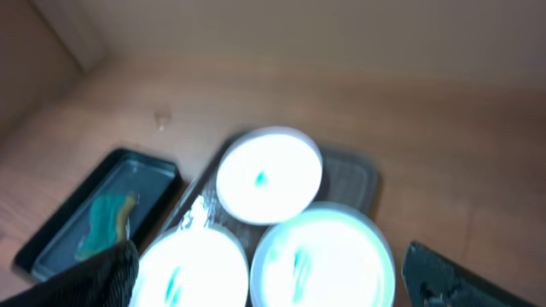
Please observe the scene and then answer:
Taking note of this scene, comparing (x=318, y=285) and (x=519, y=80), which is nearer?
(x=318, y=285)

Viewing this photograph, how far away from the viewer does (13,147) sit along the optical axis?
71.6 centimetres

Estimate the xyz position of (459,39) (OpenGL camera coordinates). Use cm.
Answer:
(34.8, 20.8, -50.5)

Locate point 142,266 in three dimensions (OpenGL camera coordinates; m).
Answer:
(-0.200, -0.178, -0.429)

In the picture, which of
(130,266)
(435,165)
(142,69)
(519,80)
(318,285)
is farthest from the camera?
(142,69)

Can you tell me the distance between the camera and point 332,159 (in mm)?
503

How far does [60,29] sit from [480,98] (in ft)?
3.663

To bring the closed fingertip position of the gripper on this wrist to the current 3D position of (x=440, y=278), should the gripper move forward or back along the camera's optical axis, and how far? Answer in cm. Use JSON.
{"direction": "back", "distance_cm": 2.0}

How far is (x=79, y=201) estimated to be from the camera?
530 mm

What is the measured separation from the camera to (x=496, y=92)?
53.0cm

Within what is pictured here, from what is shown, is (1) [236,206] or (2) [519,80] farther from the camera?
(2) [519,80]

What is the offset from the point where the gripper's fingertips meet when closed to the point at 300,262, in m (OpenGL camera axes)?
(0.044, -0.123, -0.302)

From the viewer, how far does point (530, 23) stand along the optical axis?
44.6 centimetres

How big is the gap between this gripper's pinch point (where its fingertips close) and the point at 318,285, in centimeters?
32.1

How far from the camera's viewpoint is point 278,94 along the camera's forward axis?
2.130 ft

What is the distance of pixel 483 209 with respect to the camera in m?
0.398

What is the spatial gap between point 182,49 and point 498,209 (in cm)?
83.5

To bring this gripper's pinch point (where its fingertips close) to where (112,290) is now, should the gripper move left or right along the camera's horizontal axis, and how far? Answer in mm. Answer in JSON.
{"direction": "left", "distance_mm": 46}

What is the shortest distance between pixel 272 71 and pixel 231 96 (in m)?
0.129

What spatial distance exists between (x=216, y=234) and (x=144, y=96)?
1.614ft

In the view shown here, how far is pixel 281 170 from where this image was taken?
0.502m

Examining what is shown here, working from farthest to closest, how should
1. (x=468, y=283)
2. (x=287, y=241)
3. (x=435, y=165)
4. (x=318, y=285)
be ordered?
(x=435, y=165) → (x=287, y=241) → (x=318, y=285) → (x=468, y=283)

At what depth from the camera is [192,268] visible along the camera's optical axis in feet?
1.376

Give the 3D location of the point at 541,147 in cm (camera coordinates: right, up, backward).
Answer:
(43.6, 0.7, -44.2)

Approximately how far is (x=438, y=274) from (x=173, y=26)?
85.9 centimetres

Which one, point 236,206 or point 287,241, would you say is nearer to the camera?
point 287,241

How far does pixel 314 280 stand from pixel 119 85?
765mm
